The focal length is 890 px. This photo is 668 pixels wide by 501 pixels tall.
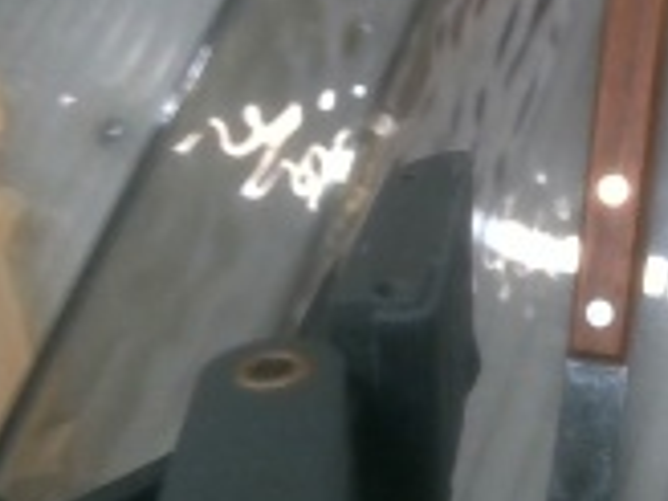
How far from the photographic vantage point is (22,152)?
269mm

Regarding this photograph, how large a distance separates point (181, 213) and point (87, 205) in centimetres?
9.5

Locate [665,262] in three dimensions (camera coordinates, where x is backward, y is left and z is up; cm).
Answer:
(-19.1, -7.5, -0.3)

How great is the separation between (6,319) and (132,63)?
0.076 metres

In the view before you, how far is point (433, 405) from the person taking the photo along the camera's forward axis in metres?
0.076

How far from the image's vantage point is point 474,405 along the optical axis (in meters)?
0.200

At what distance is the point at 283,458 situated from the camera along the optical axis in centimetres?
6.5

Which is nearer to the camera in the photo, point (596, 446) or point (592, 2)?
point (596, 446)

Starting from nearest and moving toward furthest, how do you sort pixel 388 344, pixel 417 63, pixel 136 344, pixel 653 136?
pixel 388 344 < pixel 417 63 < pixel 136 344 < pixel 653 136

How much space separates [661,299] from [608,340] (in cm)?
1.6

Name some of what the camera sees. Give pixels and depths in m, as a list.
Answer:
- wooden-handled knife (637, 63): 0.194 m

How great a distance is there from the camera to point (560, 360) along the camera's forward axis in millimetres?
196

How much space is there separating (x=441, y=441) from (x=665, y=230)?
0.133m

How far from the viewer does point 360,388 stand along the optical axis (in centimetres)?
7.6

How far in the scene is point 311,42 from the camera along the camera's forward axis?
185 mm

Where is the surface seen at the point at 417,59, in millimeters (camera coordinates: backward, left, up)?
(-147, -14, 32)

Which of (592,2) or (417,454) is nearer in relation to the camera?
(417,454)

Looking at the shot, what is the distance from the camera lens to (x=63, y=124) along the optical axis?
0.267 meters
